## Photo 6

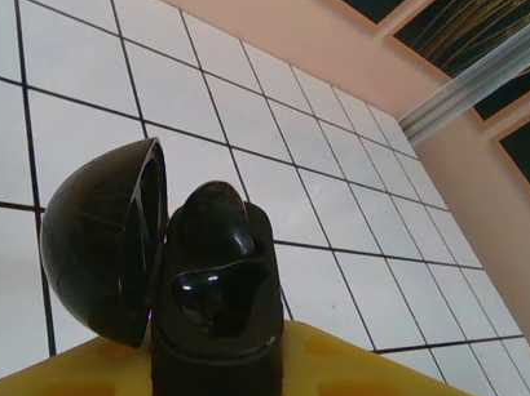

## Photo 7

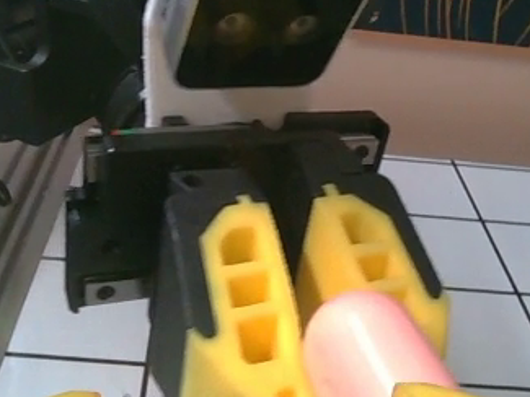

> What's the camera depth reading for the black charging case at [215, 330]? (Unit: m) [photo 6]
I'd say 0.077 metres.
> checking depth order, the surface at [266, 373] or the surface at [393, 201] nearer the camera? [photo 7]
The surface at [266, 373] is the nearer one.
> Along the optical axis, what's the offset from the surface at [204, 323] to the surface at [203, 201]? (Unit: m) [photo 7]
by 0.022 metres
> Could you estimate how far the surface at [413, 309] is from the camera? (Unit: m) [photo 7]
The camera is 0.156 metres from the surface at [413, 309].
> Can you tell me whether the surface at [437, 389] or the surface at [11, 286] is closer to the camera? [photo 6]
Going with the surface at [437, 389].
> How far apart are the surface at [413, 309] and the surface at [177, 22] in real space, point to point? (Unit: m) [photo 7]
I get 0.087 metres.
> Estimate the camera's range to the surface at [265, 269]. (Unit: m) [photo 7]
The surface at [265, 269] sits about 0.149 metres away.
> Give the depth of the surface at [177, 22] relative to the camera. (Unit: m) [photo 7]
That's 0.143 metres.
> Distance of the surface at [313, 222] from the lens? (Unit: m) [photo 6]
It's 0.513 metres away.
